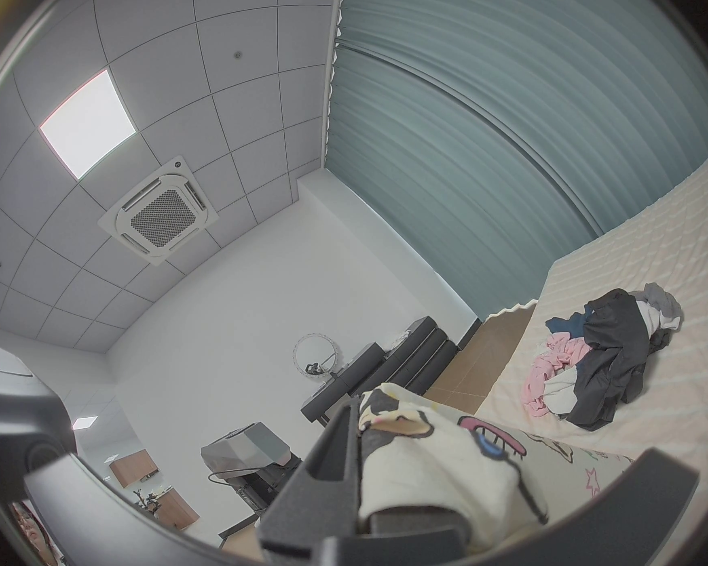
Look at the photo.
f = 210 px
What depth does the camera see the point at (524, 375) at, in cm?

The point at (524, 375) sits about 58.7 centimeters away.

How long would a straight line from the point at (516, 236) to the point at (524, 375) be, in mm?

Estimated: 1226 millimeters.

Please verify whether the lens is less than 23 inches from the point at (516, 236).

no

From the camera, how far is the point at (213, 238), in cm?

227.0 centimeters.

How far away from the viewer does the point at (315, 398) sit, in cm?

It's 176.2 centimeters away.

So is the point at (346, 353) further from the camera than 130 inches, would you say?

no

